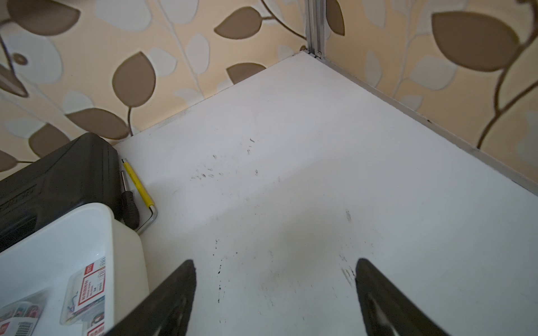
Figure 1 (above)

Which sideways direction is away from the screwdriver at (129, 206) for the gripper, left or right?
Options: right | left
right
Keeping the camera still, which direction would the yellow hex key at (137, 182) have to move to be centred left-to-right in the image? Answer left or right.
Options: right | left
right
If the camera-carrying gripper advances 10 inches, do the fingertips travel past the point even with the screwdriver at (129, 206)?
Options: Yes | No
Yes
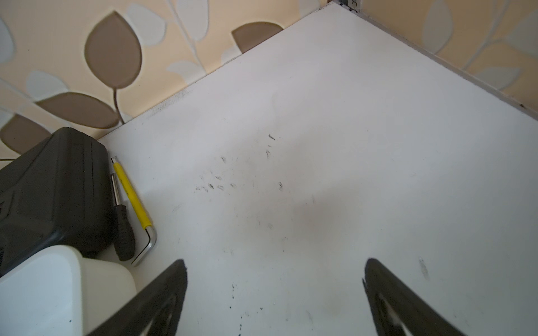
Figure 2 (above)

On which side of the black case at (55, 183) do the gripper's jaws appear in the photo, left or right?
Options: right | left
right
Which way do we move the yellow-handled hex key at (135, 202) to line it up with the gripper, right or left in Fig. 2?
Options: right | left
right
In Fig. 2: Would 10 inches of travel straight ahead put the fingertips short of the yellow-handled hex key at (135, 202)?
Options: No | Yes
No
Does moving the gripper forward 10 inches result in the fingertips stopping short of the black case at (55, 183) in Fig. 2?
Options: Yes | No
No
